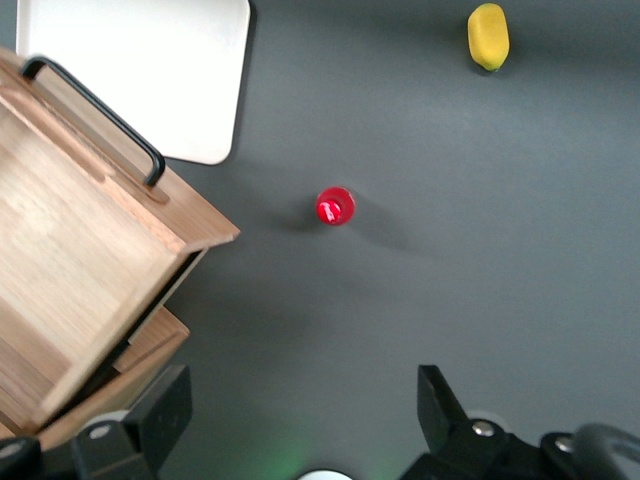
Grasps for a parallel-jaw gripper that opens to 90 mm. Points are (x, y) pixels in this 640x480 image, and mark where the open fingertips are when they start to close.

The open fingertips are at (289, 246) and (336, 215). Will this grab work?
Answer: No

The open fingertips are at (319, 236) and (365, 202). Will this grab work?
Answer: Yes

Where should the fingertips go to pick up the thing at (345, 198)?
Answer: [[320, 190], [354, 225]]

